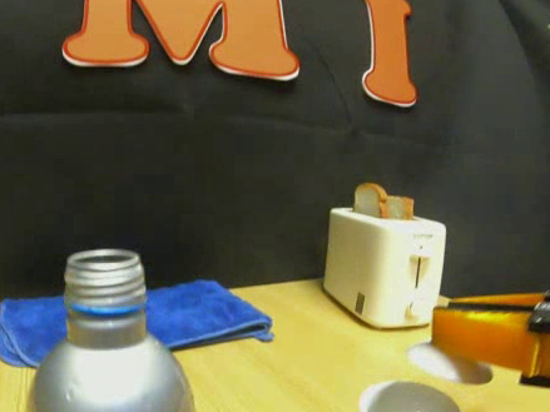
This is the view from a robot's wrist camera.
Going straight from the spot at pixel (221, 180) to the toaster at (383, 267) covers 0.270 meters.
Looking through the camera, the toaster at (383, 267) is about 0.539 meters away.
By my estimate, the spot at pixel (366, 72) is 0.708 meters from the camera.
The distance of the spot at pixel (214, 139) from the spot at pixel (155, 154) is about 0.093 meters.
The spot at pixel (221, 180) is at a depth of 0.587 meters.
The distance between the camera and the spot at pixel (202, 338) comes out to 0.416 meters.
